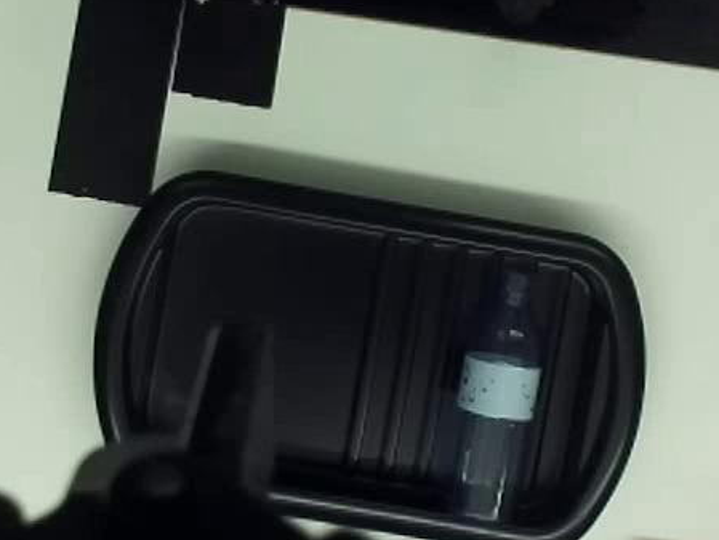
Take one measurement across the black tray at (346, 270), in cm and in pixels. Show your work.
Real size ≈ 25.9 cm
Edge pixels: (100, 317), (638, 410)
Size in the image = √((638 - 100)² + (410 - 317)²) = 546 px
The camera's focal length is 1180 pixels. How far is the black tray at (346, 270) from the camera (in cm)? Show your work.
Depth = focal length · real size / size in the image = 1180 · 25.9 / 546 = 56.0 cm
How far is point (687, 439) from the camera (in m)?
0.59
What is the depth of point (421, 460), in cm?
57.8
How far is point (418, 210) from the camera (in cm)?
56.3
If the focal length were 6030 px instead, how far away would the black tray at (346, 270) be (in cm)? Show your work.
Depth = focal length · real size / size in the image = 6030 · 25.9 / 546 = 286.0 cm
